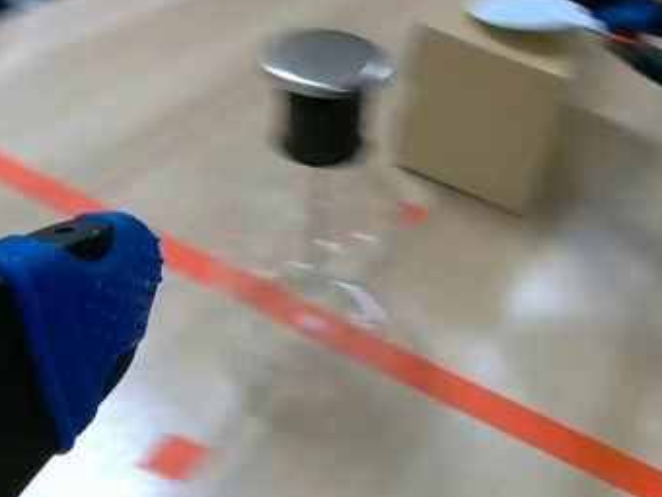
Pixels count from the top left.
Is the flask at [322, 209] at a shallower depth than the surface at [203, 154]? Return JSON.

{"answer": true}

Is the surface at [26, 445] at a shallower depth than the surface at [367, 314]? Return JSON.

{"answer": true}

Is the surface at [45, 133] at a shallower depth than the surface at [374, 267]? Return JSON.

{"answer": false}

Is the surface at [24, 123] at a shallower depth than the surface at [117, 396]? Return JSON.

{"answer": false}

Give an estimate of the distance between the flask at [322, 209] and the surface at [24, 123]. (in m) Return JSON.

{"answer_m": 0.285}

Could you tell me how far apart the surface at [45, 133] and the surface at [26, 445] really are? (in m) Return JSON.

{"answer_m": 0.461}

